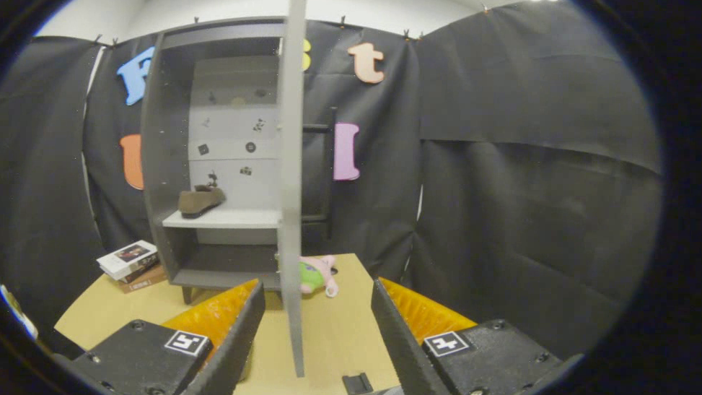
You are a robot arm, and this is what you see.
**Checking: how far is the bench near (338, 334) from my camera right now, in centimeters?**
It's roughly 54.8 centimeters from the lens.

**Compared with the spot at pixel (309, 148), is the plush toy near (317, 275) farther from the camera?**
no

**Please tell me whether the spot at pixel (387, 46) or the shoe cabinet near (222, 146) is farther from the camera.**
That's the spot at pixel (387, 46).

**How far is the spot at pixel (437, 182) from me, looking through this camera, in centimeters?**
107.7 centimeters or so.

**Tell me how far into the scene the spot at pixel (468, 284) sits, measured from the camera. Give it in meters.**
I'd estimate 0.848 meters.

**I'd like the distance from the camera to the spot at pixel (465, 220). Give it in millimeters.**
It's roughly 910 millimeters from the lens.

